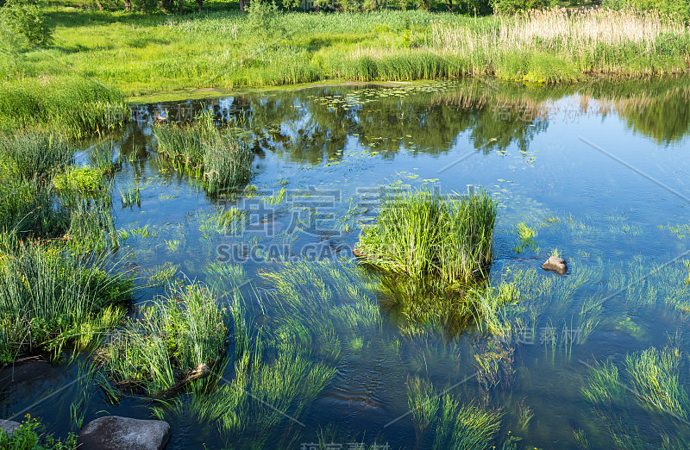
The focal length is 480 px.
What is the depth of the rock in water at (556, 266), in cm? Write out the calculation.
Opposite edges: (544, 262), (567, 269)
Physical span ≈ 31.4 cm
Span in the image = √((567 - 544)² + (269 - 262)²) = 24 px
Depth = focal length · physical span / span in the image = 480 · 31.4 / 24 = 628.0 cm
